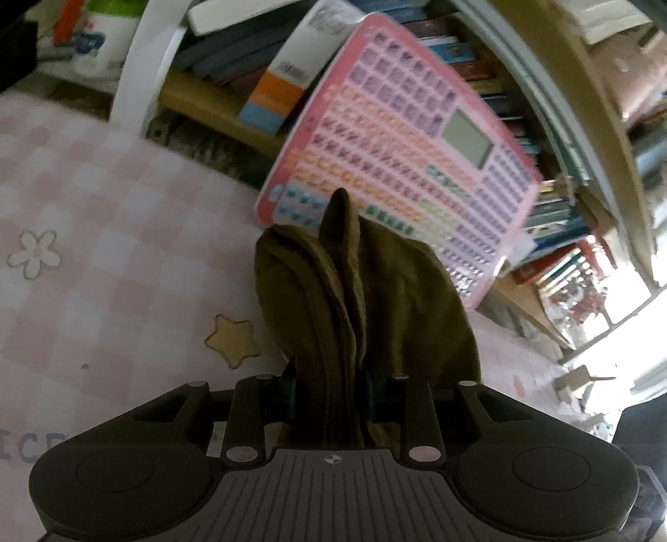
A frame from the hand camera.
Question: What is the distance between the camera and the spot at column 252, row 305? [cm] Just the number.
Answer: 20.1

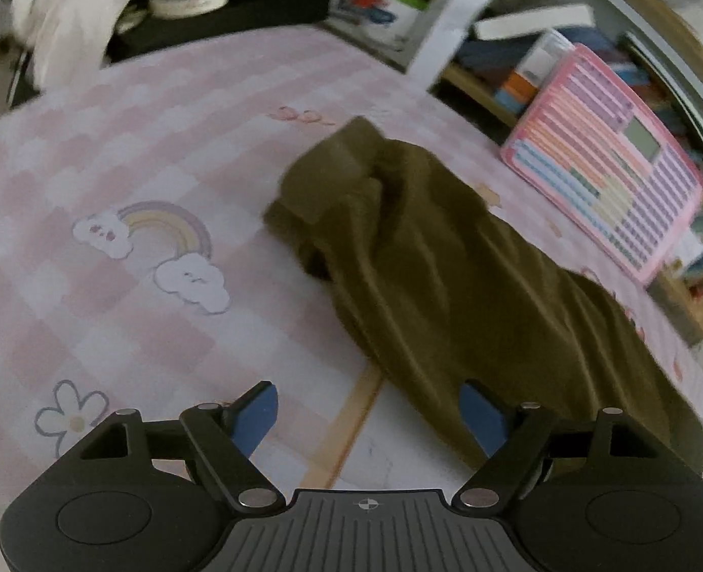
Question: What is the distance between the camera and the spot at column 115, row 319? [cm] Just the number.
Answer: 15.7

